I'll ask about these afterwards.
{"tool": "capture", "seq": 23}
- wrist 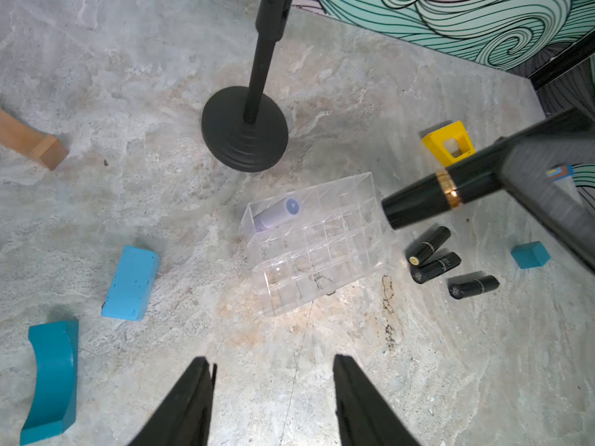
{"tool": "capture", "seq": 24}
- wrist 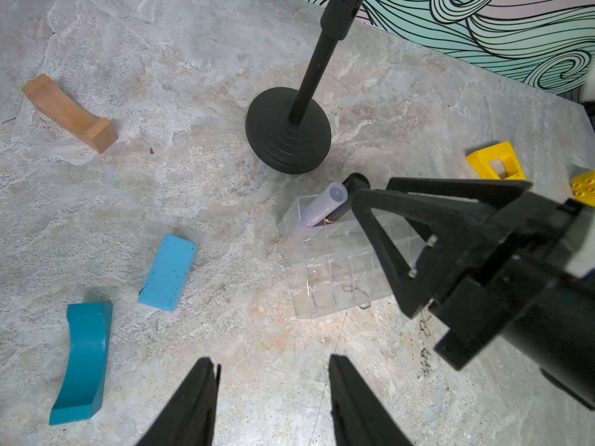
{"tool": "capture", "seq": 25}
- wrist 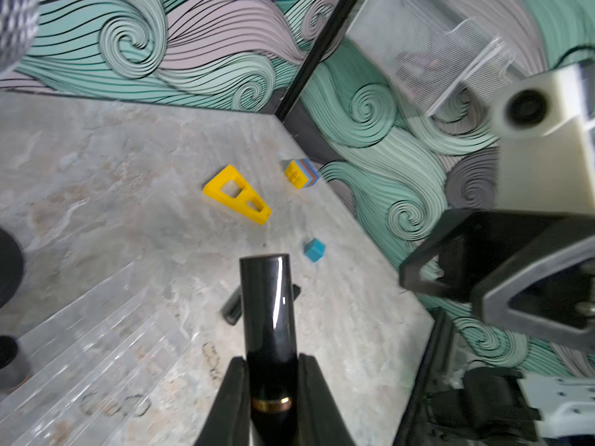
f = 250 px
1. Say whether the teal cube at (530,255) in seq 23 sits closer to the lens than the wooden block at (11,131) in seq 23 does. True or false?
False.
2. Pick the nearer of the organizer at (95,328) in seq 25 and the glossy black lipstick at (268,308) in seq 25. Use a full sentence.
Of the organizer at (95,328) in seq 25 and the glossy black lipstick at (268,308) in seq 25, the one in front from the camera's view is the glossy black lipstick.
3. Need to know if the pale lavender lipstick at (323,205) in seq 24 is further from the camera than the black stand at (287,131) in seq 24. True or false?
False.
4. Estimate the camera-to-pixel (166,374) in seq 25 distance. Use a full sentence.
From where the picture was taken, pixel (166,374) in seq 25 is about 10.4 inches away.
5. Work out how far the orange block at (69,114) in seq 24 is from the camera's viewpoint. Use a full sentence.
The orange block at (69,114) in seq 24 lies at roughly 8.8 inches from the camera.
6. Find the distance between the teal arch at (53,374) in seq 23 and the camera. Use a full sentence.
From the lens, the teal arch at (53,374) in seq 23 is about 7.1 inches away.
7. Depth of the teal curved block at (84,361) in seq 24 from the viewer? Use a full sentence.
From the lens, the teal curved block at (84,361) in seq 24 is about 7.0 inches away.
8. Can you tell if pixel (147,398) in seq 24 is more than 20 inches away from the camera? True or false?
False.
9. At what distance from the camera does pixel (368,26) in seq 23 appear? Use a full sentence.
Pixel (368,26) in seq 23 has a depth from the camera of 20.4 inches.
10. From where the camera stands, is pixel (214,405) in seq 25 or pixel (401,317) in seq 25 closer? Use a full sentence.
Depth-wise, of pixel (214,405) in seq 25 and pixel (401,317) in seq 25, the nearer is pixel (214,405) in seq 25.
